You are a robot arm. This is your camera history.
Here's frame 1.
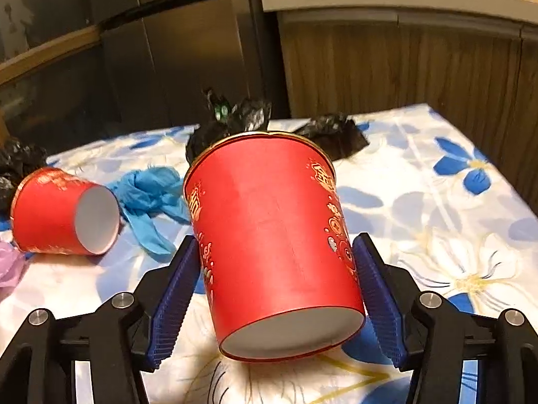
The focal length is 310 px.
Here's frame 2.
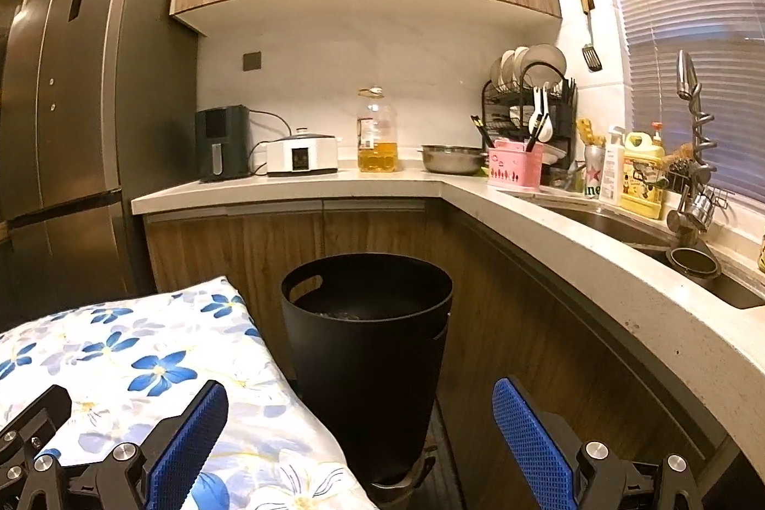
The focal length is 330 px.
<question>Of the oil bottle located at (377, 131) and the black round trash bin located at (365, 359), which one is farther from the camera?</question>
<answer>oil bottle</answer>
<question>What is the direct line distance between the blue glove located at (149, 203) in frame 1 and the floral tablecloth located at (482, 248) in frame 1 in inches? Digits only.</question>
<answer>9.9</answer>
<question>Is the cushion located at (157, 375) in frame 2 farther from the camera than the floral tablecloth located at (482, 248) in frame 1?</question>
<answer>yep</answer>
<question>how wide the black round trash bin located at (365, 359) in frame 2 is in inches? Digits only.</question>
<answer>7.2</answer>
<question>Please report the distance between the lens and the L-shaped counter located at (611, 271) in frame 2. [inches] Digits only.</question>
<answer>9.5</answer>
